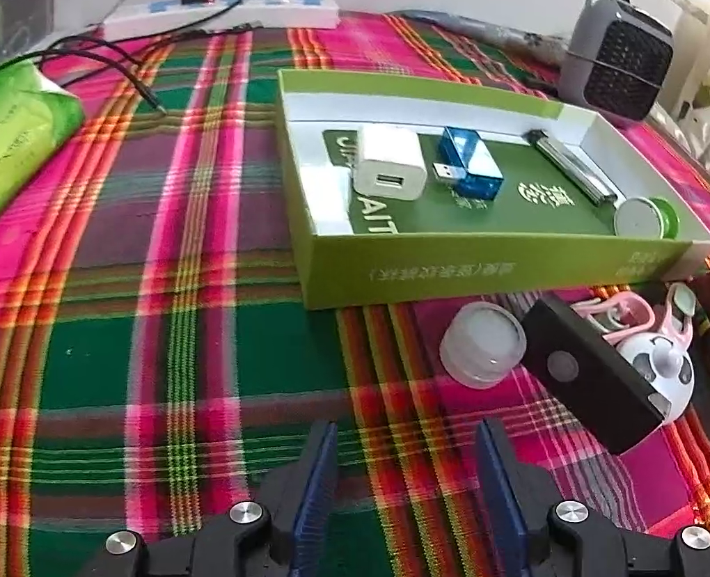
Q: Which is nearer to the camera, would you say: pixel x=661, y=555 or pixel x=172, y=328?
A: pixel x=661, y=555
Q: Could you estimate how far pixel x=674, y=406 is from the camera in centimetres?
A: 13.6cm
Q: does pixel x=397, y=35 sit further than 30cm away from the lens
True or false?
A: true
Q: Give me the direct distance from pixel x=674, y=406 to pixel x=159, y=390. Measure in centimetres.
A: 19.7cm
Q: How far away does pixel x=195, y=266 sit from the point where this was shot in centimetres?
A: 16.4cm
